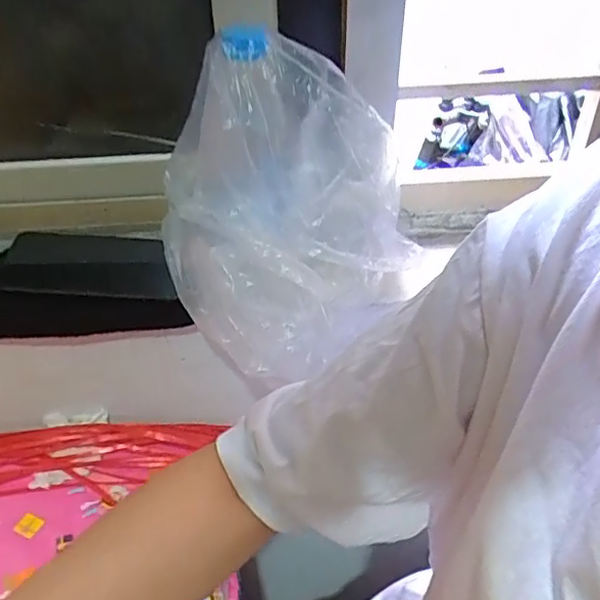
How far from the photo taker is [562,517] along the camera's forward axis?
0.228 meters

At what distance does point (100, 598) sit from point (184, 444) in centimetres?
28.8

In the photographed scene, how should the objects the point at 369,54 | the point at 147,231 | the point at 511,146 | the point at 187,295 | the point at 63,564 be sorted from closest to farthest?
the point at 63,564 → the point at 187,295 → the point at 369,54 → the point at 147,231 → the point at 511,146

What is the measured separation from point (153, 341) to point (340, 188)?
0.711 feet

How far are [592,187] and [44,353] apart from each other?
0.460m

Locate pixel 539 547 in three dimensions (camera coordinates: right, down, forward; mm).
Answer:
(97, 100, 232)

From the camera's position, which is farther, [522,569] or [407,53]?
[407,53]

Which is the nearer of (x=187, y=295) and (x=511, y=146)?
(x=187, y=295)

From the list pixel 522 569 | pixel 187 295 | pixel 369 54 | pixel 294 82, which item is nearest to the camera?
pixel 522 569

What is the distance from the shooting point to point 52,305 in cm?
48.4

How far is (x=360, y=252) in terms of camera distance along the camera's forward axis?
42.3cm

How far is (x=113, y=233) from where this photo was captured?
0.562m

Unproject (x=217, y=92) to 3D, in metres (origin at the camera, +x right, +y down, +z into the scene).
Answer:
(-0.056, -0.142, 0.392)

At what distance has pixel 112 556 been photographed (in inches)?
10.74

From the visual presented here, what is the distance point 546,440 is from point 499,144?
1323 millimetres

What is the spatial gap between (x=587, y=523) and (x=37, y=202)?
51.6 centimetres

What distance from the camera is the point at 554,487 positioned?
0.232 metres

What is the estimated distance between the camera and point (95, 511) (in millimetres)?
511

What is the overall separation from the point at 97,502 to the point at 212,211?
29.0 centimetres

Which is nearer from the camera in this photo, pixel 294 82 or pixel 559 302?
pixel 559 302

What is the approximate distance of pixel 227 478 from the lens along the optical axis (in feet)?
1.036

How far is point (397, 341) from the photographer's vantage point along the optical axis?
0.289 meters

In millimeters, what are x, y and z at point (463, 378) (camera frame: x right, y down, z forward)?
(77, 37, 270)
